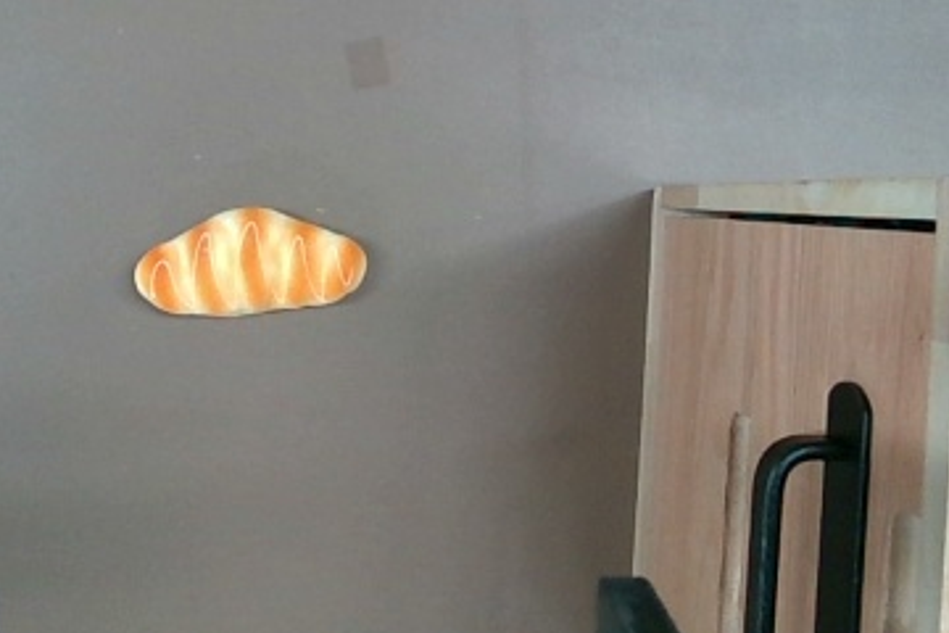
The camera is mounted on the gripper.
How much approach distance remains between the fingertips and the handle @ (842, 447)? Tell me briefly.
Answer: Still 19.8 cm.
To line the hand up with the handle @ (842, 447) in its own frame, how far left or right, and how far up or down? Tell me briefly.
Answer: You'd move 18.6 cm to the right and 6.3 cm down.
